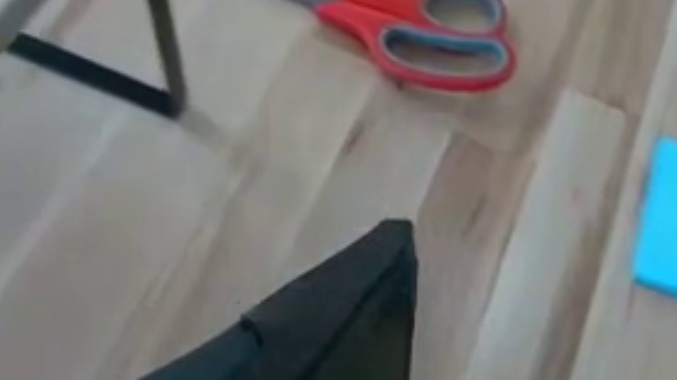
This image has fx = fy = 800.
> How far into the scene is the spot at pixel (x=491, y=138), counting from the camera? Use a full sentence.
The spot at pixel (x=491, y=138) sits 38.3 centimetres from the camera.
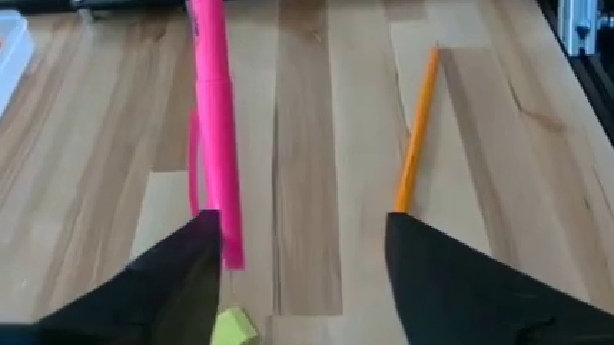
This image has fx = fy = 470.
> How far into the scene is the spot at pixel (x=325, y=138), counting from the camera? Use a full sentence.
The spot at pixel (x=325, y=138) sits 33.8 centimetres from the camera.
